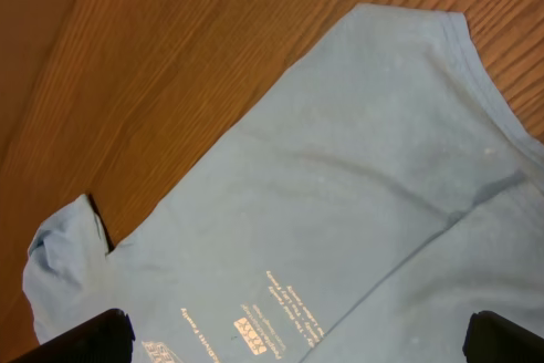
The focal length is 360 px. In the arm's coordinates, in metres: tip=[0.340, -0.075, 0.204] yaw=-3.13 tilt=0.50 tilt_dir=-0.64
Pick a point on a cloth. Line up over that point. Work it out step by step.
Cloth: pixel (376, 215)
Going straight down, the gripper lands at: (404, 209)
Gap right in the picture: about -0.022 m
Gap up in the picture: about -0.008 m
Picture right, in the arm's axes = (cos(yaw), sin(yaw)) = (cos(-3.13), sin(-3.13)) = (-1.000, -0.012)
Picture up, in the arm's axes = (-sin(yaw), cos(yaw)) = (0.012, -1.000)
Move = gap right * picture right + gap up * picture up = -0.022 * (-1.000, -0.012) + (-0.008) * (0.012, -1.000) = (0.022, 0.008) m
Goal = tip + move = (0.340, -0.075) + (0.022, 0.008) = (0.362, -0.067) m
Distance to move = sqrt(0.022^2 + 0.008^2) = 0.023 m
Lined up before the move (within 0.02 m)? 0.023 >= 0.02, so no
